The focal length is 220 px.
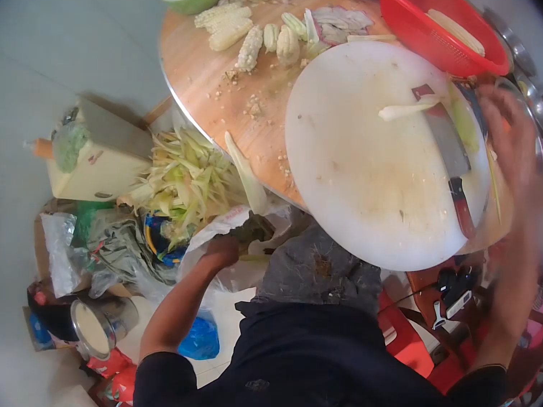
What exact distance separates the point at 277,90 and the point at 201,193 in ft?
1.620

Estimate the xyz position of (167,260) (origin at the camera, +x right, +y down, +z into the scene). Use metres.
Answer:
(-0.436, 0.241, 0.837)

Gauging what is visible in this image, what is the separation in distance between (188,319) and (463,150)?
0.622m

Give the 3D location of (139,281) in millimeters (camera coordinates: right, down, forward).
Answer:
(-593, 352, 823)

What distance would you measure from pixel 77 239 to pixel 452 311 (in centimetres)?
177.7

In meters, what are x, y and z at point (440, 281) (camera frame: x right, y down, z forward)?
(0.618, 0.275, 0.593)

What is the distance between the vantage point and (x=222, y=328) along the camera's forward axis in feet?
3.468

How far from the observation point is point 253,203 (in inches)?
13.86

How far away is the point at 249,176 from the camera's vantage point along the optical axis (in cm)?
35.0

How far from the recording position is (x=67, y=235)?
74.3 centimetres

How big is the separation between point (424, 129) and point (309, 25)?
29.5 cm

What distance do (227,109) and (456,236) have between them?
46.6cm

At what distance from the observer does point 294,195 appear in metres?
0.347

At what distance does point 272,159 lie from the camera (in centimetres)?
35.2

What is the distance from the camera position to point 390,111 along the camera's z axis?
0.305 meters

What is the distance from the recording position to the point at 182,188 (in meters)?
0.793

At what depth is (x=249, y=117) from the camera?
1.167 ft
